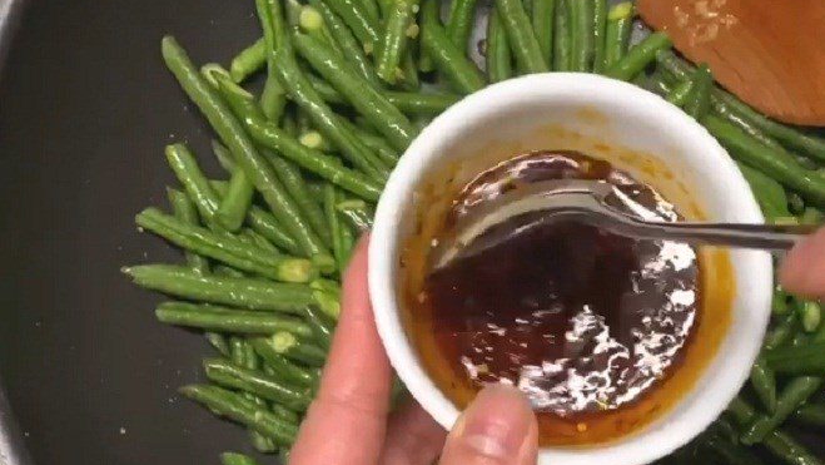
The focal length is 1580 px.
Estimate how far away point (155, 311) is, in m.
0.412
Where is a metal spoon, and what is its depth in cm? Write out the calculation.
Location: (604, 209)
Edges: (465, 217), (814, 228)
Size in the image = sqrt((814 - 465)^2 + (228 - 217)^2) = 349 px
Physical size ≈ 8.3 cm
Distance from the camera = focal length * physical size / size in the image = 1580 * 8.3 / 349 = 37.6 cm
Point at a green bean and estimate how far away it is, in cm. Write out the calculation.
Location: (240, 147)
Edges: (163, 41), (318, 252)
Size in the image = sqrt((318 - 163)^2 + (252 - 41)^2) = 262 px
Physical size ≈ 6.7 cm
Distance from the camera = focal length * physical size / size in the image = 1580 * 6.7 / 262 = 40.4 cm
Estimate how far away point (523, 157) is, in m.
0.382
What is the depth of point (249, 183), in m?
0.410
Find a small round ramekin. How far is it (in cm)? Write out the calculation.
Location: (617, 142)
Edges: (448, 112), (741, 386)
Size in the image = sqrt((741 - 448)^2 + (386 - 112)^2) = 401 px
Physical size ≈ 9.1 cm
Distance from the camera = focal length * physical size / size in the image = 1580 * 9.1 / 401 = 35.9 cm
